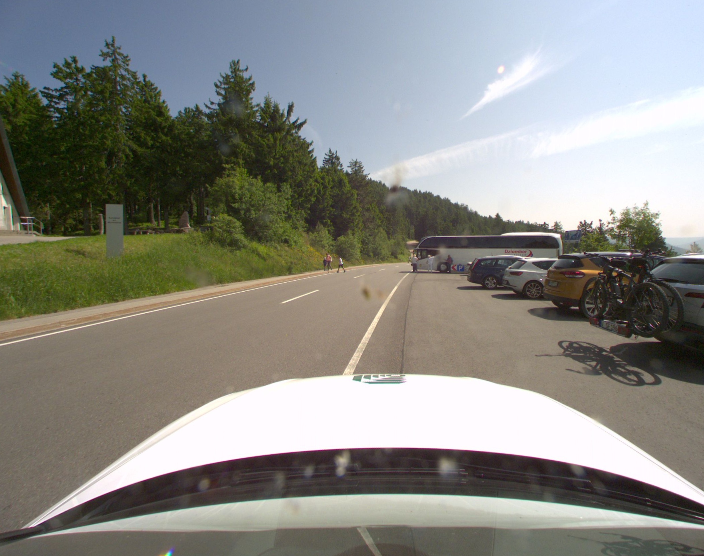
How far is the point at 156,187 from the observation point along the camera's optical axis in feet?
159

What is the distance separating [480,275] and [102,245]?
18590mm

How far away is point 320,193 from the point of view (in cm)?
5381

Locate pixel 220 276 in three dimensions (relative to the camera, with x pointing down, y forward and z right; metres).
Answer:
(-0.15, 18.67, -7.32)

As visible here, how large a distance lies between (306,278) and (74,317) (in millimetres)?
14092

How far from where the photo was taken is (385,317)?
789cm

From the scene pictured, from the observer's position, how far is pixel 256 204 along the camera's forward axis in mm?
27521

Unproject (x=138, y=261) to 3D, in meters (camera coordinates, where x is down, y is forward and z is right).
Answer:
(-0.78, 15.18, -9.54)

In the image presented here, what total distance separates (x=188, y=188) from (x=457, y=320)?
4433 centimetres

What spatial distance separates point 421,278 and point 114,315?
54.9 ft

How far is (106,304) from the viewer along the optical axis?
38.1 ft

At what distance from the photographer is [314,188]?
48.4m

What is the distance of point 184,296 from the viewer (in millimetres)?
12360

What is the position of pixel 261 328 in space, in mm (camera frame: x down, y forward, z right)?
(1039, 7084, -1890)

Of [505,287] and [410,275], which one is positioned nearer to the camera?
[505,287]

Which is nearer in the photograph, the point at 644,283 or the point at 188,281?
the point at 644,283

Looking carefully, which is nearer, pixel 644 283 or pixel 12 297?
pixel 644 283

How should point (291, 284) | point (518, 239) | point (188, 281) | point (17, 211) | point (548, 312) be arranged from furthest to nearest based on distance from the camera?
1. point (17, 211)
2. point (518, 239)
3. point (291, 284)
4. point (188, 281)
5. point (548, 312)

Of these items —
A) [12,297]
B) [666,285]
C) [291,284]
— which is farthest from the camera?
[291,284]

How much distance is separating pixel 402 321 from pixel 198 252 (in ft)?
54.4

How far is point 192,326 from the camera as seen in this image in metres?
7.54

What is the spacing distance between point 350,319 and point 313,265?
87.5 feet

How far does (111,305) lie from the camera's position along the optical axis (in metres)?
11.2
